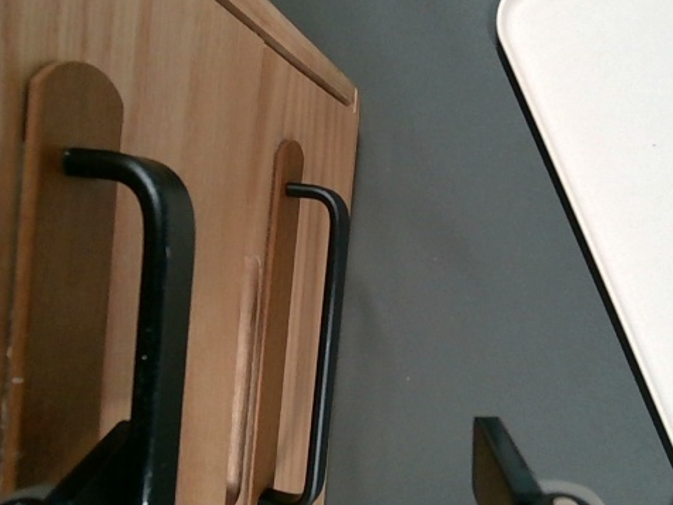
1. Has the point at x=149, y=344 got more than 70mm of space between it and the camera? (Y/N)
Y.
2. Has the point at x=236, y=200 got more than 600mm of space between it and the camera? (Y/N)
N.
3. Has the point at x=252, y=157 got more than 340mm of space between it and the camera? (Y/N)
N.
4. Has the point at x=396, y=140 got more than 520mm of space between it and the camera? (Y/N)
N.
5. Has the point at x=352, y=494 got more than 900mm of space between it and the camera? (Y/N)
N.
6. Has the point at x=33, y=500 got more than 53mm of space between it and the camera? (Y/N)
Y.
